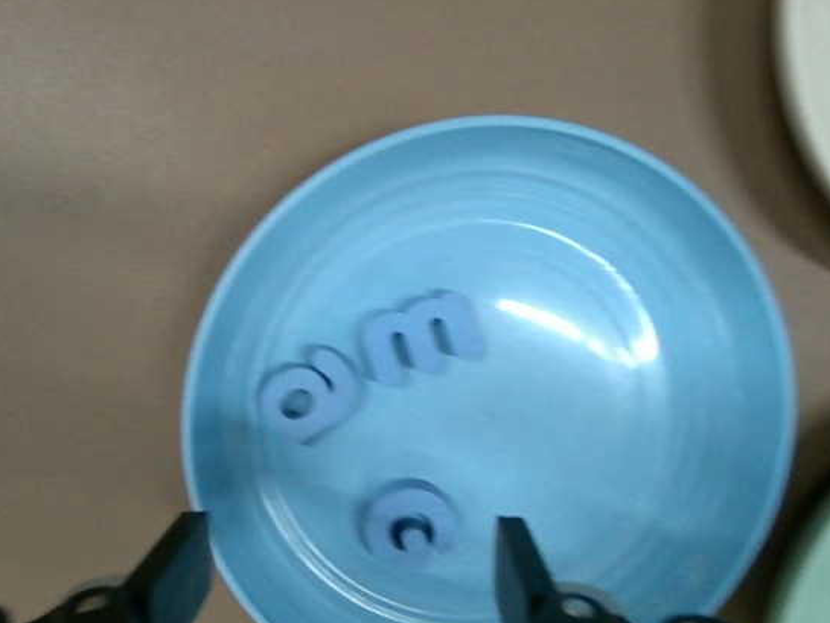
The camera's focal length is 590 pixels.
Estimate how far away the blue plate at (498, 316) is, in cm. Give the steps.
True span ≈ 19.3 cm
Edges: (189, 482), (775, 306)
Span in the image = √((775 - 189)² + (482 - 306)²) = 612 px
Distance = focal length · true span / span in the image = 590 · 19.3 / 612 = 18.6 cm
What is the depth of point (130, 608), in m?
0.109
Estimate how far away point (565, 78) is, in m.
0.201
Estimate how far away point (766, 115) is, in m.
0.207
